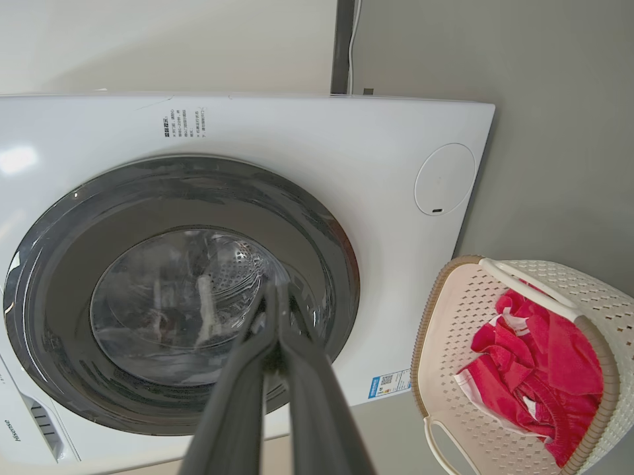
Pick the farther one: the surface at (170, 364) or the surface at (583, 237). -> The surface at (170, 364)
Of the surface at (299, 75) and the surface at (462, 179), which has the smaller depth? -> The surface at (462, 179)
Give me the depth of the surface at (483, 178). Answer in millimetres. -> 537 mm
distance the surface at (299, 75) and the surface at (294, 145)
Answer in millimetres. -> 493 mm
